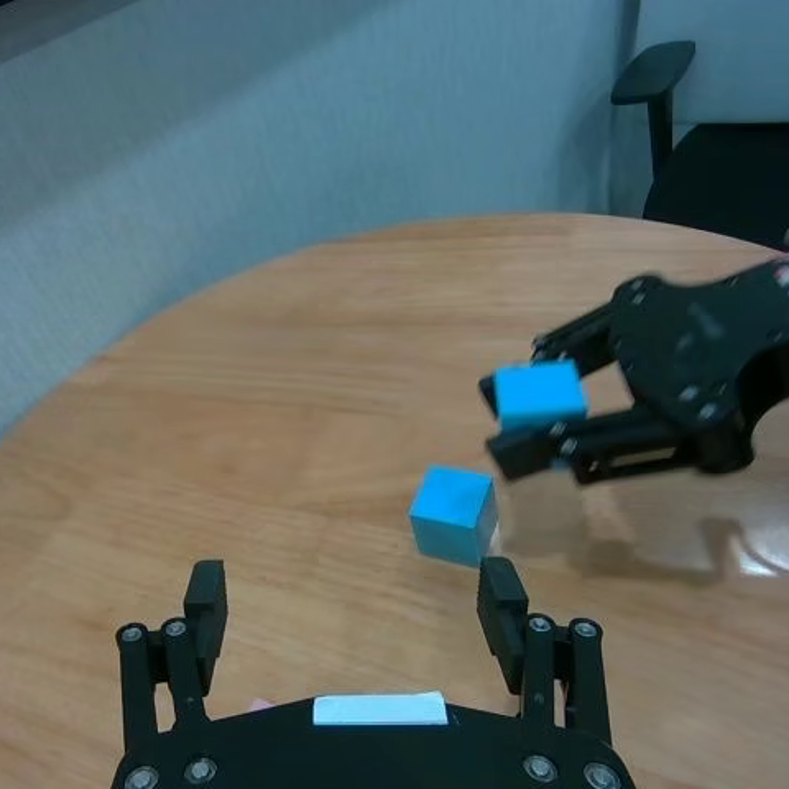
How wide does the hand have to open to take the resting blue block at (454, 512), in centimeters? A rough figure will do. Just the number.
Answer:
4
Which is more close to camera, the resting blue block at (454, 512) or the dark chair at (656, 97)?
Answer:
resting blue block
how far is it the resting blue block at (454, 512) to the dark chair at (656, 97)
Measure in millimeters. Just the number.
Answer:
999
